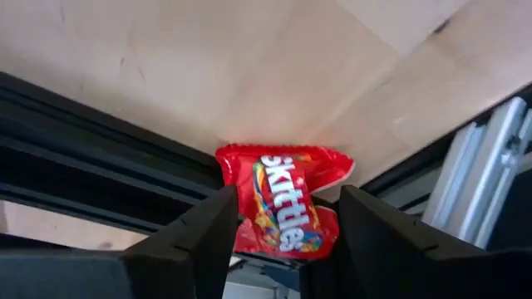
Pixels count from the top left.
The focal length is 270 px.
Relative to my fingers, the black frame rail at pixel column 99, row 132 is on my left.
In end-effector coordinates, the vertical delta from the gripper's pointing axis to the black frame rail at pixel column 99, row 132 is 2.5 centimetres up.
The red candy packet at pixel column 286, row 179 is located 1.7 centimetres from the end effector's fingertips.
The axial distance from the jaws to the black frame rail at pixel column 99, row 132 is 1.1 centimetres.
